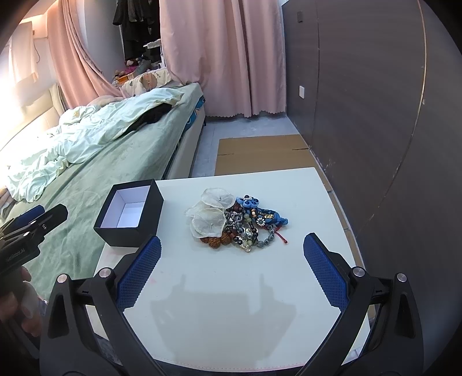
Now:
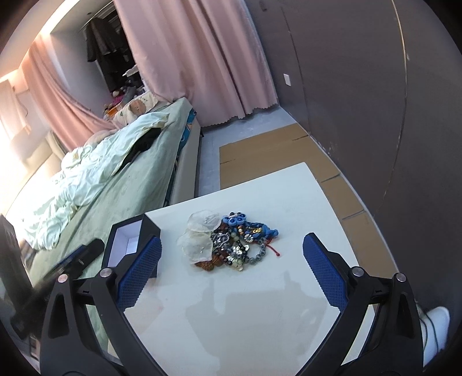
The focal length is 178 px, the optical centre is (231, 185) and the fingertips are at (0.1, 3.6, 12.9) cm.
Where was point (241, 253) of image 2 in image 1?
[252, 234]
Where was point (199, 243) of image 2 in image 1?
[210, 218]
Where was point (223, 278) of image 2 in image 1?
[229, 257]
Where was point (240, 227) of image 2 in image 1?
[254, 210]
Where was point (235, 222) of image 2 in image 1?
[249, 205]
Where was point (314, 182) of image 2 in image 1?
[321, 187]
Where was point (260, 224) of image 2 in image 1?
[271, 211]
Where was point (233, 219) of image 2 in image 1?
[247, 201]
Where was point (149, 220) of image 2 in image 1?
[156, 187]
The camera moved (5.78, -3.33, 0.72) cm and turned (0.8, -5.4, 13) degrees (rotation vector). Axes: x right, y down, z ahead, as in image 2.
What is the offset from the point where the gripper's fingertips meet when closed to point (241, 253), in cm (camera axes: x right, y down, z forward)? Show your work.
Same point in image 1: (252, 234)
Lens distortion: small
Without the rotation = (252, 234) rotated by (-0.8, 5.4, -13) degrees = (280, 230)
Parallax in x = 280 - 241 = 39 px
Pixels from centre = 280 - 231 = 49 px
Depth = (focal length · move right - pixels from centre · move ahead) / parallax = (178 · 5.78 - 49 · 0.72) / 39 = (1028.84 - 35.28) / 39 = 993.56 / 39 = 25.5 cm
Right of the camera ≈ 1.6 cm
Down from the camera ≈ 10.3 cm
From the fingertips = (right, down, depth) - fingertips = (1.6, 10.3, 25.5) - (0.1, 3.6, 12.9) = (1.5, 6.7, 12.6) cm
Between the fingers? no
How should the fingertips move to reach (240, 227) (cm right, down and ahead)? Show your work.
Same point in image 1: (254, 210)
Lens distortion: small
Without the rotation = (254, 210) rotated by (-0.8, 5.4, -13) degrees = (277, 205)
Parallax in x = 277 - 240 = 37 px
Pixels from centre = 277 - 231 = 46 px
Depth = (focal length · move right - pixels from centre · move ahead) / parallax = (178 · 5.78 - 46 · 0.72) / 37 = (1028.84 - 33.12) / 37 = 995.72 / 37 = 26.9 cm
Right of the camera ≈ 1.5 cm
Down from the camera ≈ 6.6 cm
From the fingertips = (right, down, depth) - fingertips = (1.5, 6.6, 26.9) - (0.1, 3.6, 12.9) = (1.4, 3.0, 14.0) cm
Between the fingers? no
